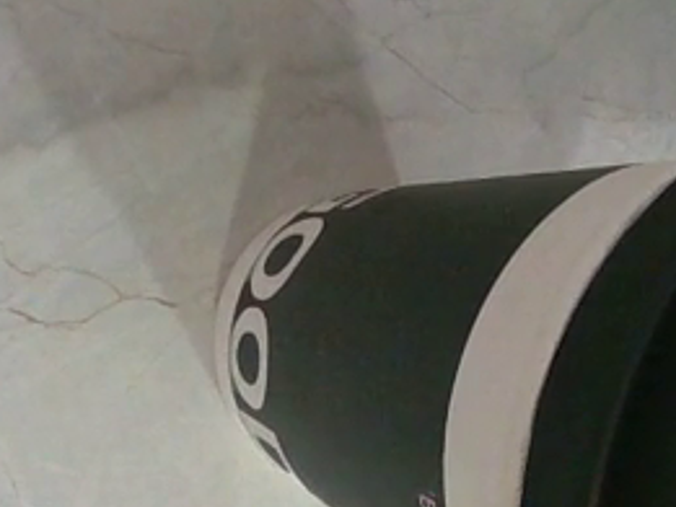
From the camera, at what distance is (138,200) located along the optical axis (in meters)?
0.20

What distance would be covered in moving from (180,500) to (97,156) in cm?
7.4

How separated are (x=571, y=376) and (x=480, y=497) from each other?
0.02 meters

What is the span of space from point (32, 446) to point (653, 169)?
0.13m

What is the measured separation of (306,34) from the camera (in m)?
0.22

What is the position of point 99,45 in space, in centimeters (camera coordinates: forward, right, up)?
(19.7, -4.5, 3.9)

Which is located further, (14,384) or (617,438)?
(14,384)

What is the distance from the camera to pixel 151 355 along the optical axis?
0.683ft

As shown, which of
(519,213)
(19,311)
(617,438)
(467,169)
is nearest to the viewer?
(617,438)

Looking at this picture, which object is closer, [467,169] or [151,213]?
[151,213]

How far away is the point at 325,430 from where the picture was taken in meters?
0.17

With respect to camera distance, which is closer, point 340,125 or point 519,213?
point 519,213

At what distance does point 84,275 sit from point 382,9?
8.9 cm

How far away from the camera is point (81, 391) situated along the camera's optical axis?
0.659 feet

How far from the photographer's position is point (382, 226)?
0.17 meters

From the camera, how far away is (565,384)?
4.62 inches

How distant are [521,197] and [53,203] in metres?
0.09

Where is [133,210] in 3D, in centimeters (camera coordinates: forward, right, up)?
(20.4, -4.1, 0.8)

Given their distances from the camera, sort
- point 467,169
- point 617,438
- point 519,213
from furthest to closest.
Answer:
point 467,169, point 519,213, point 617,438

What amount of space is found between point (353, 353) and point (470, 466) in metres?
0.04

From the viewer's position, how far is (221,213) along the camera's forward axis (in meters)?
0.21

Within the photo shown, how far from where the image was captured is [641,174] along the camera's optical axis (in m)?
0.13

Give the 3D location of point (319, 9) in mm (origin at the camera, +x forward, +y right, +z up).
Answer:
(222, -4, 52)
